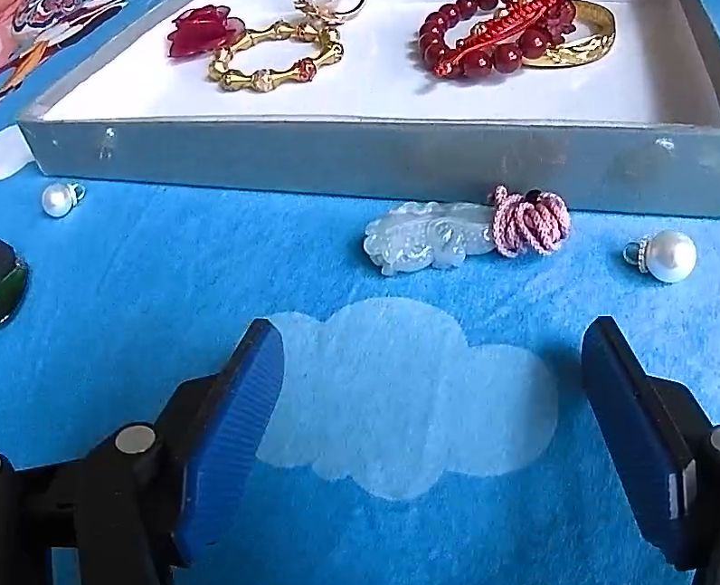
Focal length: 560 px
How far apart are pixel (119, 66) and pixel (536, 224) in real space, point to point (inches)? Somewhere around 9.8 in.
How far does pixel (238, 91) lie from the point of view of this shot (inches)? The depth is 9.7 in.
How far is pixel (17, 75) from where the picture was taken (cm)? About 38.0 cm.
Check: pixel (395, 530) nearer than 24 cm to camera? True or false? true
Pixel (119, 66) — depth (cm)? It's 27.2 cm away.
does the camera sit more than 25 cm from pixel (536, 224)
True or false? false
